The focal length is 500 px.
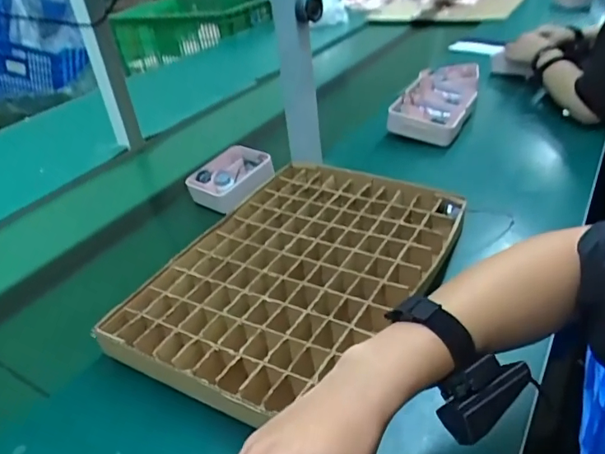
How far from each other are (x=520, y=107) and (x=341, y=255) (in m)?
0.69

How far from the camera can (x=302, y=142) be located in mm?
1105

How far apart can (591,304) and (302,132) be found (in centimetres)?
76.2

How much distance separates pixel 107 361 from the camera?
0.56 meters

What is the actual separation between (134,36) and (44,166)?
4.090 ft

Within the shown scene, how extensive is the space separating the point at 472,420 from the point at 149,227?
34.94 inches

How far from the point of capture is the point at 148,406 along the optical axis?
49.9 cm

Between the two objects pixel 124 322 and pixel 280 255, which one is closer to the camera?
pixel 124 322

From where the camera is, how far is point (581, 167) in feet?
3.27

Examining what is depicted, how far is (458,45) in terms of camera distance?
155.2 cm

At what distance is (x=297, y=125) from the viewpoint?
102.9 centimetres

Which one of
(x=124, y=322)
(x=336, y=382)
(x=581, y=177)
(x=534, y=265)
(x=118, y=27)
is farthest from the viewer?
(x=118, y=27)

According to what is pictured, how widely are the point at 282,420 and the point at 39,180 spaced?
84.9 centimetres

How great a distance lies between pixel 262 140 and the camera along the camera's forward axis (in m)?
0.93

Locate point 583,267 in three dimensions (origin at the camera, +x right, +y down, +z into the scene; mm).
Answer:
(213, 31, 375)

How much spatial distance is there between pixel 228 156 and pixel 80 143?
0.36 metres

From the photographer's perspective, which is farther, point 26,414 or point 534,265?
point 26,414

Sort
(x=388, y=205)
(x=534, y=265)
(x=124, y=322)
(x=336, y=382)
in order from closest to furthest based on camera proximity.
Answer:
(x=336, y=382) → (x=534, y=265) → (x=124, y=322) → (x=388, y=205)

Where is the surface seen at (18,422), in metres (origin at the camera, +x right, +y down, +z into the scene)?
(-0.287, 0.197, 0.508)

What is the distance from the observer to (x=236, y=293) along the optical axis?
1.901 feet

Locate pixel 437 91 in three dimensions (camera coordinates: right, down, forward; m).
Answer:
(0.283, -0.283, 1.046)

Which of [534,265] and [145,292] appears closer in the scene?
[534,265]

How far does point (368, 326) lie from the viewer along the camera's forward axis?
0.54 metres
